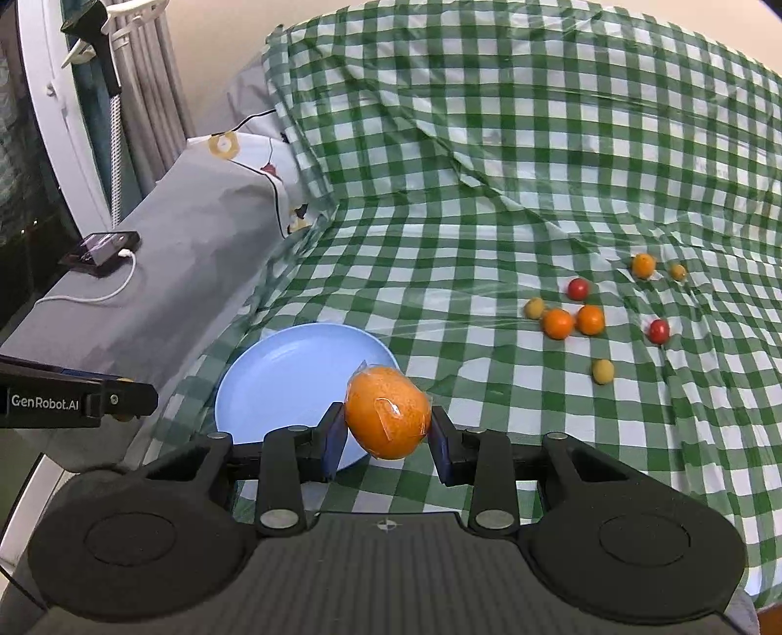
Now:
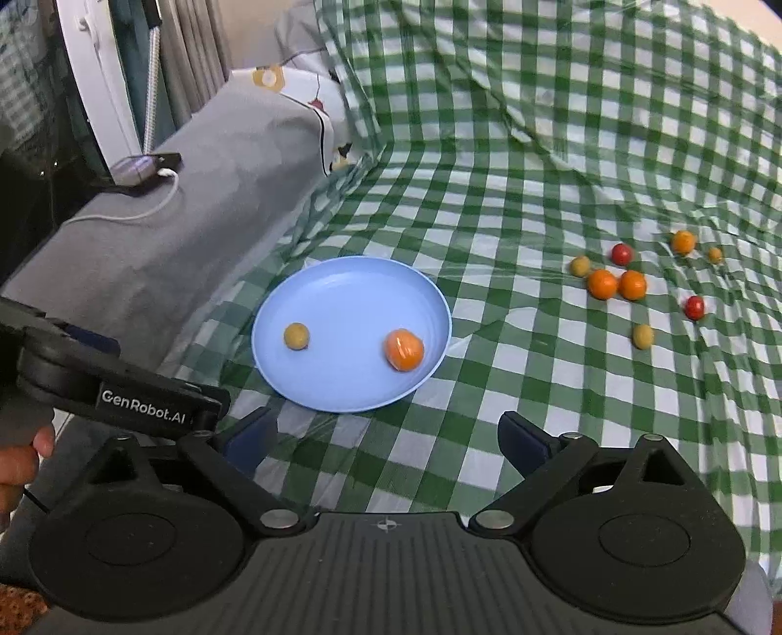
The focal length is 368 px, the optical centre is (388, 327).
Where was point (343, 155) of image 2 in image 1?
[300, 216]
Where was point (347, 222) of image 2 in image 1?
[303, 288]
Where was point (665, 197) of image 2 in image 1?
[622, 220]
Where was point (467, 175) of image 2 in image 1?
[420, 226]
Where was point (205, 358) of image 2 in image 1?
[173, 431]
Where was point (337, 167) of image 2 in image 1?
[295, 229]
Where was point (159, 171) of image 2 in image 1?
[118, 252]
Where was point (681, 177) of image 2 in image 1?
[637, 197]
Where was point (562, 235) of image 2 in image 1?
[516, 278]
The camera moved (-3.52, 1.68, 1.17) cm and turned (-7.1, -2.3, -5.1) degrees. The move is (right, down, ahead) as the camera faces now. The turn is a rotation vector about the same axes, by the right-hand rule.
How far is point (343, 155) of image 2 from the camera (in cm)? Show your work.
In image 1: (300, 216)
Lens distortion: too large to triangulate
Depth ≈ 64.7 cm
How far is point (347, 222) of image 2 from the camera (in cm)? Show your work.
In image 1: (303, 288)
Lens distortion: small
Without the rotation = (303, 288) rotated by (7.1, 2.3, 5.1) degrees = (323, 235)
Shift in x = 323 − 347 = -24 px
Pixels from centre = 323 − 388 = -65 px
Depth = (focal length × move right − pixels from centre × move ahead) ÷ shift = (368 × (-3.52) − (-65) × 1.17) ÷ (-24) = (-1295.36 − (-76.05)) ÷ (-24) = -1219.31 ÷ (-24) = 50.8 cm
